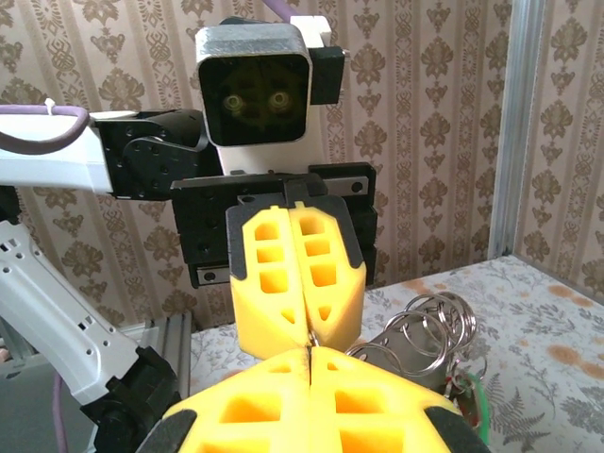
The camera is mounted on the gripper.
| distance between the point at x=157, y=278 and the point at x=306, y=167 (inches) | 23.7 |
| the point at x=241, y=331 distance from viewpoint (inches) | 5.4 |
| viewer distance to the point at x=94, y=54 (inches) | 21.9 |
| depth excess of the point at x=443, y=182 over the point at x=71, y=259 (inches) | 5.7 |
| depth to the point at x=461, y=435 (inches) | 2.2 |
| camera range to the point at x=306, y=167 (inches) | 7.6 |
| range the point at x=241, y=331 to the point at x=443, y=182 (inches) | 29.5 |
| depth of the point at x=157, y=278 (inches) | 27.8 |
